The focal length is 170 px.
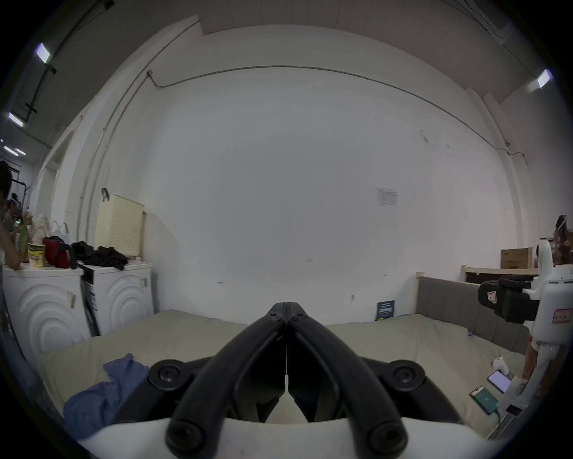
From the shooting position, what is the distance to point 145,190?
125.6cm

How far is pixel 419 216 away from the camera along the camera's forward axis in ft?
4.060

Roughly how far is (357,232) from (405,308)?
32.43 inches

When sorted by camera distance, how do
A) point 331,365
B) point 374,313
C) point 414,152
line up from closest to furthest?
point 331,365, point 374,313, point 414,152

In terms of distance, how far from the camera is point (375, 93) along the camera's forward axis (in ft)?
4.664

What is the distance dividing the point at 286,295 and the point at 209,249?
26.26 inches

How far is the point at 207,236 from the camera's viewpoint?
1.208 meters

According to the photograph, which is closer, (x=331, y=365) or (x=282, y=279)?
(x=331, y=365)

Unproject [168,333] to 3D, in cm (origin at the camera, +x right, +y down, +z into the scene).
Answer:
(-67.9, 59.1, 69.9)

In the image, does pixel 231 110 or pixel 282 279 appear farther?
pixel 231 110

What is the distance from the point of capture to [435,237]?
3.973ft

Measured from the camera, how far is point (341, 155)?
1.297 meters

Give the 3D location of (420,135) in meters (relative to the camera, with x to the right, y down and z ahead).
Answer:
(1.547, -1.100, 1.355)

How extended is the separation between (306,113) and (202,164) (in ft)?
3.494

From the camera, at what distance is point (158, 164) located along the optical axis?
1285 mm

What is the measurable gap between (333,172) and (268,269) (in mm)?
900

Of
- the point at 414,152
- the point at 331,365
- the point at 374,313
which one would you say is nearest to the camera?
the point at 331,365

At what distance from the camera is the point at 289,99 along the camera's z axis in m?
1.372

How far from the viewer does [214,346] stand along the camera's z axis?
2.286 ft

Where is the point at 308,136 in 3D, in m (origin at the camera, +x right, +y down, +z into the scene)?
(0.185, -0.809, 1.316)

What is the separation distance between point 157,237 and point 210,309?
76.8cm

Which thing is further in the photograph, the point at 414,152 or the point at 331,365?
the point at 414,152

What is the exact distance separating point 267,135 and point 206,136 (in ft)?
1.934
